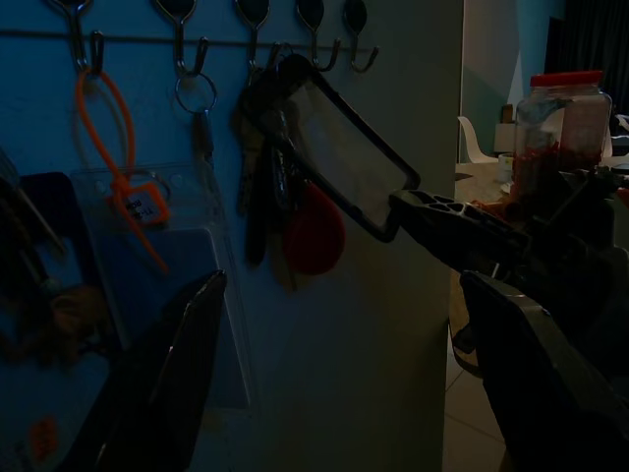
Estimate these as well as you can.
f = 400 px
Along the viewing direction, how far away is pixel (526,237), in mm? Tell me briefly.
It's about 188 millimeters away.
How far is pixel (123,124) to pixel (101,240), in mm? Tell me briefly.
roughly 44 millimeters
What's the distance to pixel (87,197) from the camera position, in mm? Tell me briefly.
Roughly 132 millimeters.
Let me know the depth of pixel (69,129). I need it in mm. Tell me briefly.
Looks like 128 millimeters.
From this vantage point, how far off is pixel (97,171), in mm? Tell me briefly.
Looks like 135 millimeters.
